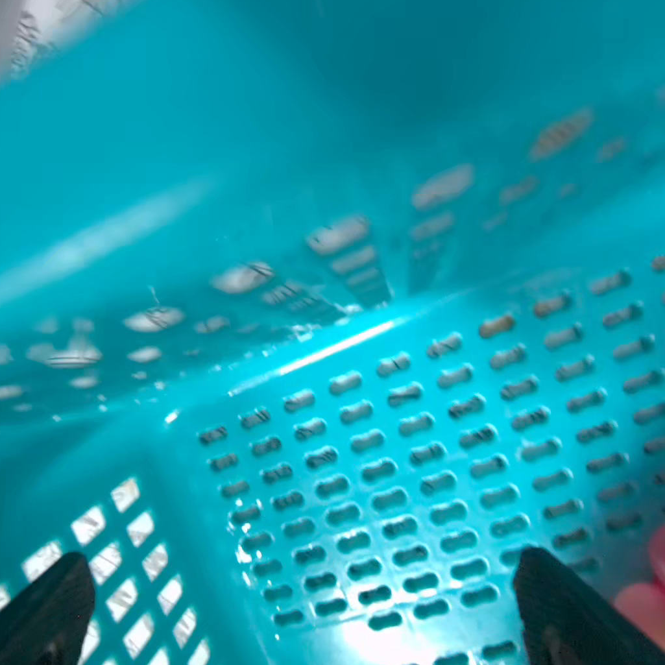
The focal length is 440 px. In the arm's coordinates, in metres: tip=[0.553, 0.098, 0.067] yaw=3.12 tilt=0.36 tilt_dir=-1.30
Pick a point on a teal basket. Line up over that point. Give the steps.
Teal basket: pixel (272, 392)
Spot straight below the gripper: (314, 467)
Gap right in the image: about -0.014 m
Gap up in the image: about 0.024 m
Image right, in the arm's axes = (cos(yaw), sin(yaw)) = (cos(3.12), sin(3.12)) = (-1.000, 0.022)
Image up, in the arm's axes = (-sin(yaw), cos(yaw)) = (-0.022, -1.000)
Move = gap right * image right + gap up * image up = -0.014 * (-1.000, 0.022) + 0.024 * (-0.022, -1.000) = (0.013, -0.024) m
New position = tip + move = (0.553, 0.098) + (0.013, -0.024) = (0.566, 0.074) m
Length of the move = sqrt(0.013^2 + (-0.024)^2) = 0.027 m
Lined up before the move (within 0.02 m)? 0.027 >= 0.02, so no
